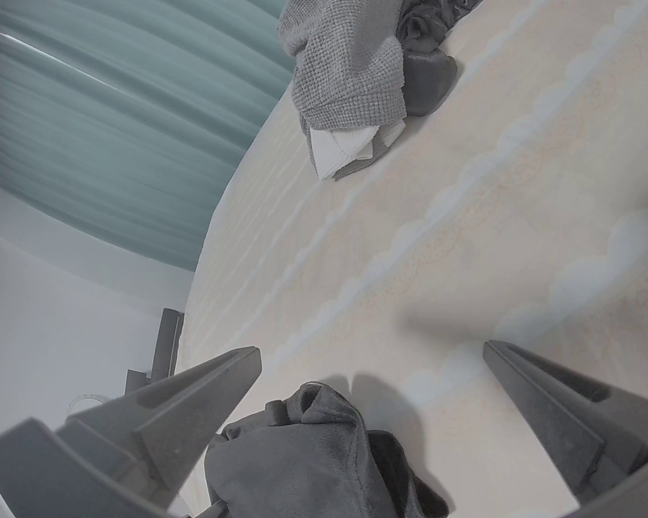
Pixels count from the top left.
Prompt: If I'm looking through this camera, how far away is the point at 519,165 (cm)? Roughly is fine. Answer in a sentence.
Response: The range from the camera to the point at 519,165 is 9 cm.

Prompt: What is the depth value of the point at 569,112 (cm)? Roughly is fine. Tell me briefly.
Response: The depth of the point at 569,112 is 7 cm.

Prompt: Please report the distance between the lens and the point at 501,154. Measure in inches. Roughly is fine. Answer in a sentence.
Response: In this image, the depth of the point at 501,154 is roughly 4 in.

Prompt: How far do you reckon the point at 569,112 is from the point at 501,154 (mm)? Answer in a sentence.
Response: The segment joining the point at 569,112 and the point at 501,154 has a length of 42 mm.

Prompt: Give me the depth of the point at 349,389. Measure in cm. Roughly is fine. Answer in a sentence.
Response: The estimated depth of the point at 349,389 from the camera is 15 cm.

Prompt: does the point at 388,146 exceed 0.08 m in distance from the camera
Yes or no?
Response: yes

